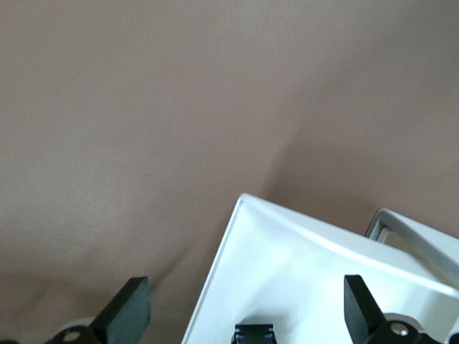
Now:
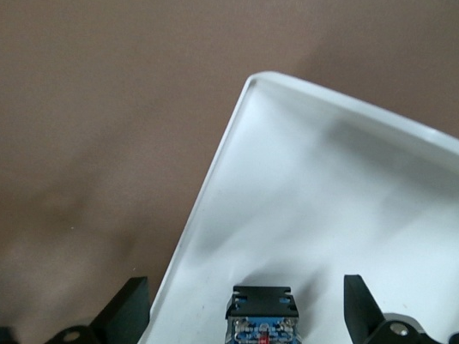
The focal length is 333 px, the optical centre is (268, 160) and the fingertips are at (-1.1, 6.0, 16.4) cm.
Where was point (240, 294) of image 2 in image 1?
[239, 331]
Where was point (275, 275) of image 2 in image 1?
[263, 317]
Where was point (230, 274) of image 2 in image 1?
[232, 316]
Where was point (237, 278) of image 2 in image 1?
[237, 319]
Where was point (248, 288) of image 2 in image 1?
[245, 326]
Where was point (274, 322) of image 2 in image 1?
out of view
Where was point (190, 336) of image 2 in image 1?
out of view
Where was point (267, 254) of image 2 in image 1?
[257, 303]
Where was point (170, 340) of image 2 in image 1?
out of view
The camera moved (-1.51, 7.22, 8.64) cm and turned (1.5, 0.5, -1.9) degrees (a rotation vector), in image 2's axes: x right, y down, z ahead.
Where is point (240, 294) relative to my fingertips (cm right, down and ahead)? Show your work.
In image 1: (239, 331)
Lens distortion: small
Corrected for the turn = (239, 331) rotated by (-1.5, -0.5, 1.9) degrees = (230, 341)
Parallax in y = 341 - 294 = 47 px
Pixels from centre = 341 - 160 = 181 px
Depth = (focal length * move down - pixels from centre * move ahead) / parallax = (333 * 7.22 - 181 * 8.64) / 47 = (2404.26 - 1563.84) / 47 = 840.42 / 47 = 17.9 cm
Right of the camera = (x - centre x) * depth / focal length = (240 - 268) * 17.9 / 333 = -1.5 cm
Down from the camera = (y - centre y) * depth / focal length = (294 - 160) * 17.9 / 333 = 7.2 cm
Offset = (right, down, depth) - fingertips = (-1.5, 7.2, 17.9) - (-1.1, 6.0, 16.4) = (-0.4, 1.2, 1.5) cm
Between the fingers? maybe
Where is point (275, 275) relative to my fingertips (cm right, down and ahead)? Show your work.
In image 1: (263, 317)
Lens distortion: small
Corrected for the turn = (263, 317) rotated by (-1.5, -0.5, 1.9) degrees = (255, 328)
Parallax in y = 328 - 275 = 53 px
Pixels from centre = 328 - 160 = 168 px
Depth = (focal length * move down - pixels from centre * move ahead) / parallax = (333 * 7.22 - 168 * 8.64) / 53 = (2404.26 - 1451.52) / 53 = 952.74 / 53 = 18.0 cm
Right of the camera = (x - centre x) * depth / focal length = (275 - 268) * 18.0 / 333 = 0.4 cm
Down from the camera = (y - centre y) * depth / focal length = (275 - 160) * 18.0 / 333 = 6.2 cm
Offset = (right, down, depth) - fingertips = (0.4, 6.2, 18.0) - (-1.1, 6.0, 16.4) = (1.5, 0.2, 1.6) cm
Between the fingers? maybe
